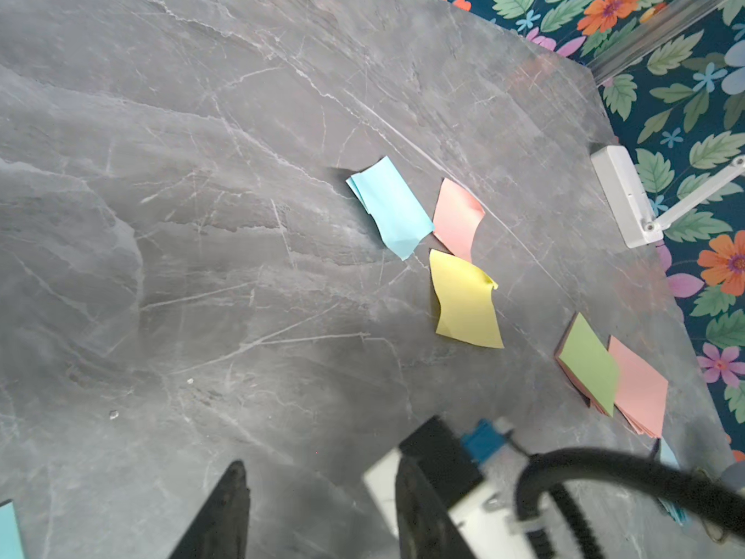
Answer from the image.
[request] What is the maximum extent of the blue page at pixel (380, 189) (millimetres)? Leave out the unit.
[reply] 75
